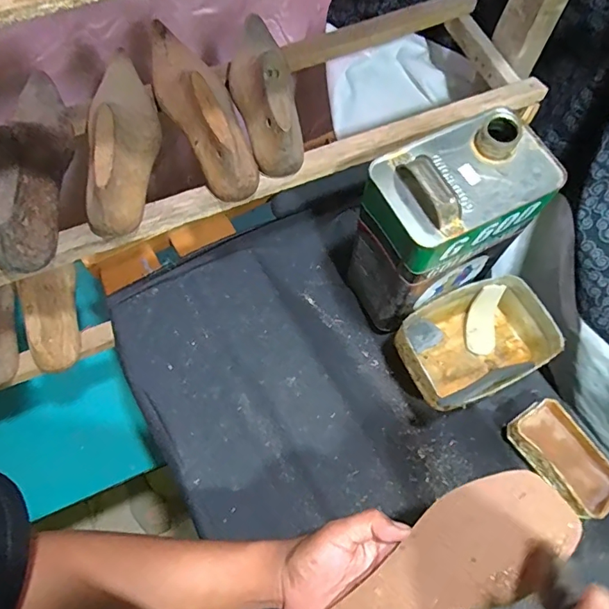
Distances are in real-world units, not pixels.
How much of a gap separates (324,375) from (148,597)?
311 mm

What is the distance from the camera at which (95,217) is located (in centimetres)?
44.6

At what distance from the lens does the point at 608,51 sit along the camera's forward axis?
57.3 centimetres

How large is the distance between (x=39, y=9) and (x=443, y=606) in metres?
0.49

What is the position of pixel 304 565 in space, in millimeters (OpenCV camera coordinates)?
(0, 212, 386)

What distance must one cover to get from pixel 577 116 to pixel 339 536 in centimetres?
60.3

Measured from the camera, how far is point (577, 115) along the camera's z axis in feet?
2.06

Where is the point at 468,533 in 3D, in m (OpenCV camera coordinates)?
(0.130, 0.182, 0.378)

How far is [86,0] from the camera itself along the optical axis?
0.925 ft

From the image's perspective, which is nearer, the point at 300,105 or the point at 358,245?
the point at 358,245

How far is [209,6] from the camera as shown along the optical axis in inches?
35.25

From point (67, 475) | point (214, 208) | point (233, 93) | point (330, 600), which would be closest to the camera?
point (330, 600)

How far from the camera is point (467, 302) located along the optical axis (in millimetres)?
634

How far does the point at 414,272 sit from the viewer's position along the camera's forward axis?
472 millimetres

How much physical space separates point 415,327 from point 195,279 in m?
0.30

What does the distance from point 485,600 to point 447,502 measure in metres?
0.07

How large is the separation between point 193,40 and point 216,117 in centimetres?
59.8

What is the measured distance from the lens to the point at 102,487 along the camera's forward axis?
813 mm

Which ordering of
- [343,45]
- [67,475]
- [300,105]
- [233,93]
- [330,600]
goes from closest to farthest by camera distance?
[330,600], [233,93], [343,45], [67,475], [300,105]

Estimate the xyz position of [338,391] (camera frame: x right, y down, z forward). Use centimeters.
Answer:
(4.3, 11.1, 60.5)

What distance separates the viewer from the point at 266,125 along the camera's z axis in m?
0.49

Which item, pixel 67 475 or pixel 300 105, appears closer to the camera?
pixel 67 475

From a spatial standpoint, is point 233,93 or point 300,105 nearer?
point 233,93
